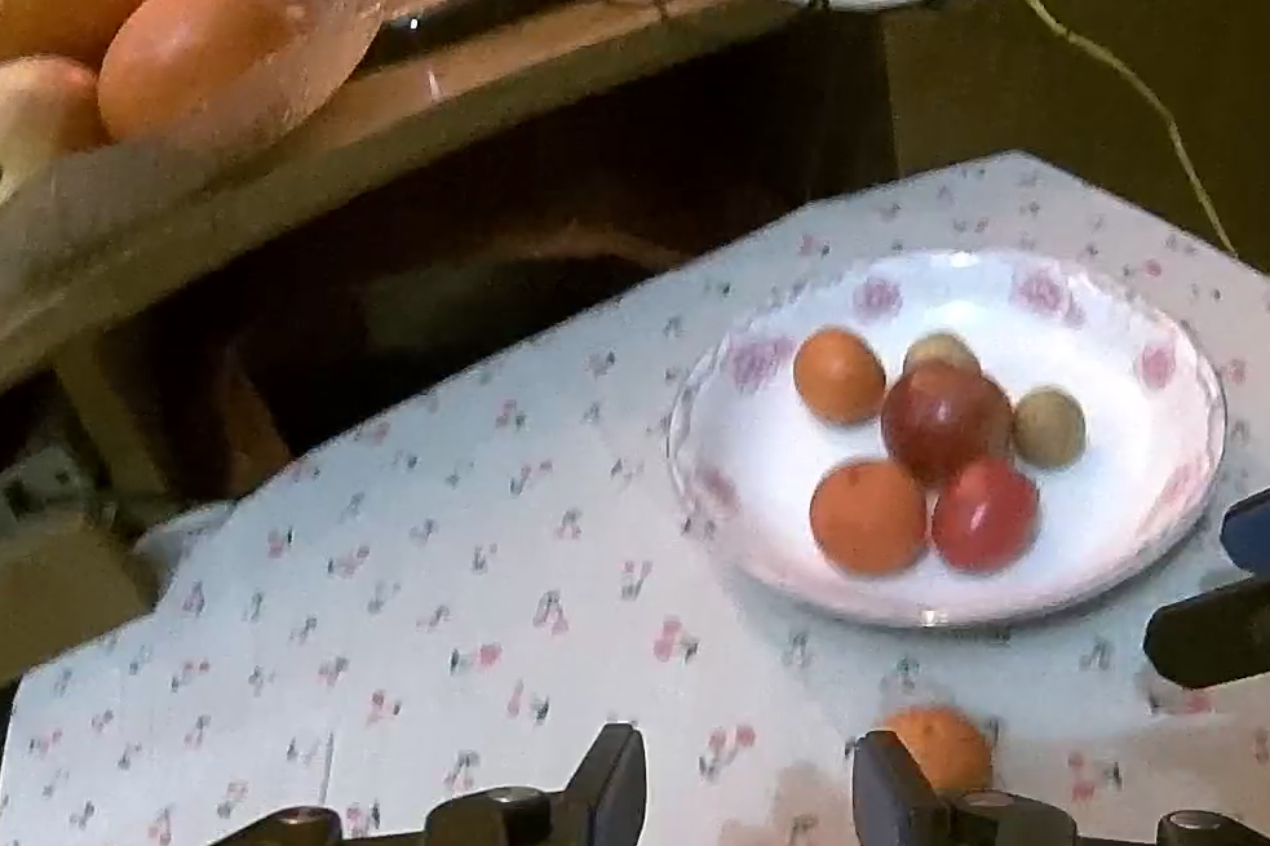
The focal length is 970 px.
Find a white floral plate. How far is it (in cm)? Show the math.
Position in the image: (752, 455)
Edges: (667, 445), (1224, 434)
Size in the image = √((1224 - 667)² + (445 - 434)²) = 557 px
Real size ≈ 17.7 cm
Depth = focal length · real size / size in the image = 970 · 17.7 / 557 = 30.8 cm
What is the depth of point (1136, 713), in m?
0.247
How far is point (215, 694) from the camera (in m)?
0.310
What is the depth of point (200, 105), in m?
0.272
